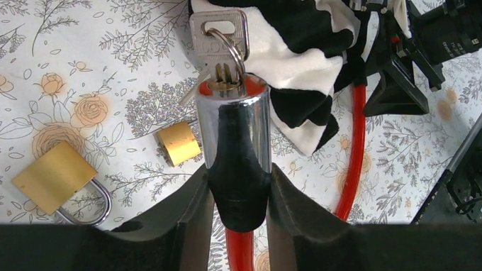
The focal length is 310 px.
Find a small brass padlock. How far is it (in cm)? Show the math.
Pixel: (57, 176)
Edge pixels: (37, 159), (100, 223)
Apparent size = sqrt((100 - 37)^2 + (223 - 159)^2) = 90 px
True size ≈ 7.2 cm
Depth = focal length * true size / apparent size = 310 * 7.2 / 90 = 24.8 cm
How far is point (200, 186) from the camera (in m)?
0.107
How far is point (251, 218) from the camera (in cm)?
12.4
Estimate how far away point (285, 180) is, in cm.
11.4
